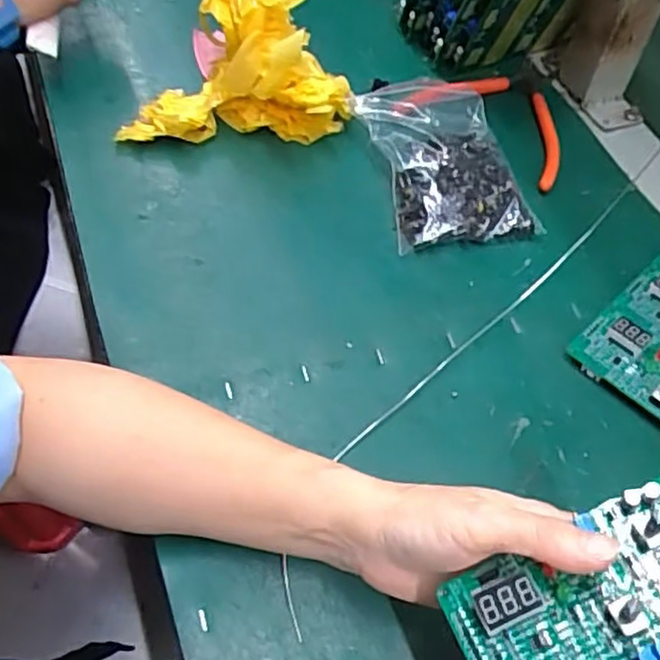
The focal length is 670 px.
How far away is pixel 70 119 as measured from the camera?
506 mm

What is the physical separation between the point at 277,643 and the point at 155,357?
17.5 cm

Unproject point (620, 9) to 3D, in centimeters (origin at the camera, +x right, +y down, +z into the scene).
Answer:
(20.8, -22.7, 48.5)

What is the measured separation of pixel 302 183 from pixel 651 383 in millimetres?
272

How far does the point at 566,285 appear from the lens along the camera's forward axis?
440mm

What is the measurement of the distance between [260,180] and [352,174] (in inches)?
2.64

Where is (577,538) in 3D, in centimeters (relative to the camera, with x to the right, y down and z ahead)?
(9.0, 7.6, 23.6)

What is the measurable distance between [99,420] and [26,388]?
0.038 m

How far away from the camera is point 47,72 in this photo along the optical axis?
52.5 centimetres

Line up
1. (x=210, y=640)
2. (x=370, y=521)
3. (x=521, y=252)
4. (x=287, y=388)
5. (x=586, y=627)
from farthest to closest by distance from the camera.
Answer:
1. (x=521, y=252)
2. (x=287, y=388)
3. (x=210, y=640)
4. (x=370, y=521)
5. (x=586, y=627)

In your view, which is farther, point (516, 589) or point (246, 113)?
point (246, 113)

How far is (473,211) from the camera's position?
452 mm

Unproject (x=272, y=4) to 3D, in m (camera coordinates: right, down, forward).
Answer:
(-0.037, -0.217, 0.466)

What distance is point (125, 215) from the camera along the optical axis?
0.459m

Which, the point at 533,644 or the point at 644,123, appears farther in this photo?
the point at 644,123

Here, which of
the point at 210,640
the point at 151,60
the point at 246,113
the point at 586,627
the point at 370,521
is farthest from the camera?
the point at 151,60

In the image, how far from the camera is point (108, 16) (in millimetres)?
587

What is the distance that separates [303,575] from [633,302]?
0.883ft

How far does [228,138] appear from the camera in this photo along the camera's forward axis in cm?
51.0

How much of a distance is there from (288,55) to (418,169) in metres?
0.114

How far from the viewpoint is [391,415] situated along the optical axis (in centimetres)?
38.5

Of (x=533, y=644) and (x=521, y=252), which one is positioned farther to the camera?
(x=521, y=252)

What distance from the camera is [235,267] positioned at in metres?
0.439
